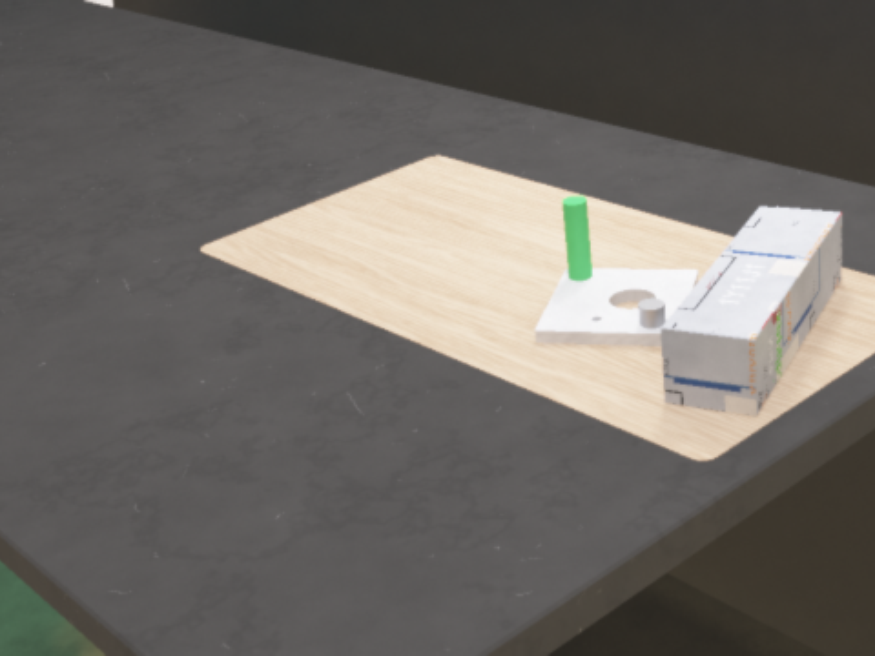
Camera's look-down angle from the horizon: 26 deg
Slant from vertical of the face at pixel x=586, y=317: 89 deg
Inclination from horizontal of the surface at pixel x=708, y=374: 90 deg
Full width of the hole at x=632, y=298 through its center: 4 cm
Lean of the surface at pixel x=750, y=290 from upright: 90 deg
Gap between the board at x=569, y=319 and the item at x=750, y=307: 2 cm
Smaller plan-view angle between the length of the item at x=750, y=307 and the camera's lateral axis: 61 deg
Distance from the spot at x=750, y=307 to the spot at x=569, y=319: 16 cm
